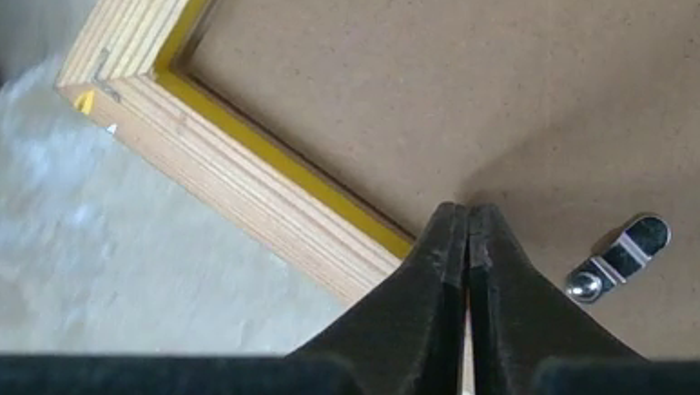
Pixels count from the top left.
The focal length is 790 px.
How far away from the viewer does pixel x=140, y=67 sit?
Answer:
about 15.9 centimetres
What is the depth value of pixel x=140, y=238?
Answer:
about 18.6 centimetres
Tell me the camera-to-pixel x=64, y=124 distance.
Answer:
about 18.2 centimetres
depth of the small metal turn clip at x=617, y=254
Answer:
about 14.7 centimetres
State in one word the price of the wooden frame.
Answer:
Unknown
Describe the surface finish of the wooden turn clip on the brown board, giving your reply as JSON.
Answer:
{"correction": "The clip on the brown board looks like metal, not wood", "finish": "shiny, silvery"}
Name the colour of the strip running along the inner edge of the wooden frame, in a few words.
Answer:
Mustard yellow
